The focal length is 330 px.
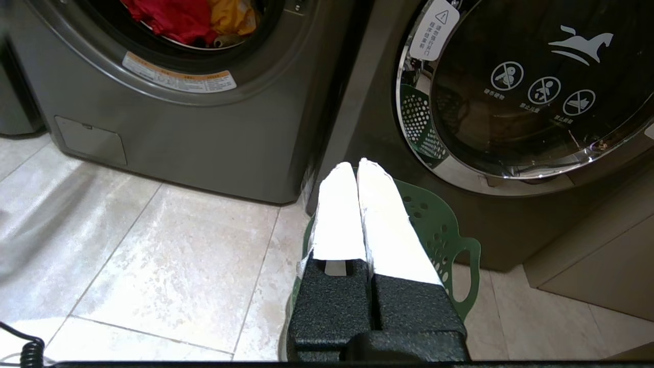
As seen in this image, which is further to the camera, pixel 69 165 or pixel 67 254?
pixel 69 165

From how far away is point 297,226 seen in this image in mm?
943

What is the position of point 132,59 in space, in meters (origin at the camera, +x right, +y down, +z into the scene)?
(-0.418, -0.266, 0.702)

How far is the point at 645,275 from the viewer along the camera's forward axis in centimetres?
87.9

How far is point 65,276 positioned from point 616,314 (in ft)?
4.968

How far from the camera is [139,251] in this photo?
0.782 meters

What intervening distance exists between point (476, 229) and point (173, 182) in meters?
0.844

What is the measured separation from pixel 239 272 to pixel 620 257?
38.61 inches

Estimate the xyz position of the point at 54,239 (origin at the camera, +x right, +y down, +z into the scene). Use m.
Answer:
(-0.629, 0.132, 0.751)

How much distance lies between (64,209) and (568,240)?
132.1cm

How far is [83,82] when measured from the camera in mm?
719

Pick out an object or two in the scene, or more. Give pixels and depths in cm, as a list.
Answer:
- clothes [189, 18]: 75.4 cm

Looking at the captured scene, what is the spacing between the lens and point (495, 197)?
2.510 feet

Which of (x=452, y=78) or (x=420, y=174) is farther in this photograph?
(x=420, y=174)

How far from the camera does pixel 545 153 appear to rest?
0.681 metres

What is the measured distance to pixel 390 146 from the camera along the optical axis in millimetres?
727

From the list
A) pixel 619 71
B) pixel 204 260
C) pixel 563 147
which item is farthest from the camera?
pixel 204 260

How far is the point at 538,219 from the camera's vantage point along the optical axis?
82.1cm
